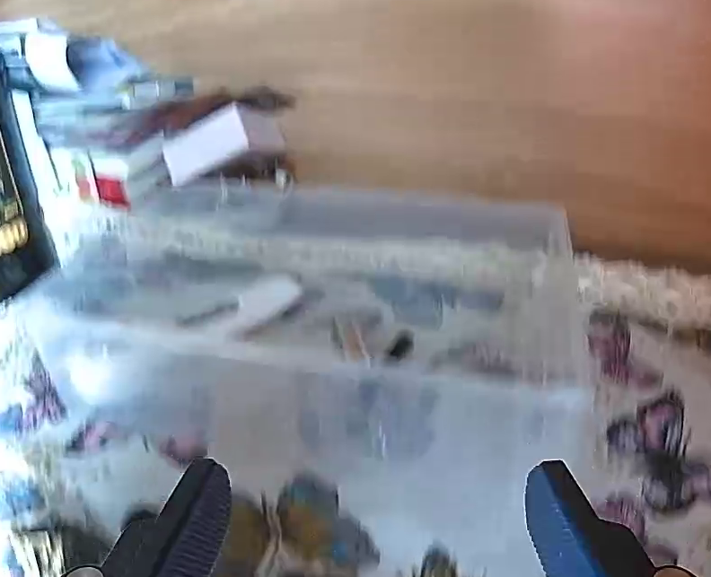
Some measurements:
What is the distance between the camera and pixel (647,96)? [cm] 34.6 centimeters
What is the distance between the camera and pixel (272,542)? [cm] 20.5 centimeters
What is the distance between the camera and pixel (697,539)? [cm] 18.9 centimeters
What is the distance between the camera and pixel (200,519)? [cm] 9.0 centimeters
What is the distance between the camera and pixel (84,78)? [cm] 38.2 centimeters
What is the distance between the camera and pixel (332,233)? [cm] 38.0 centimeters
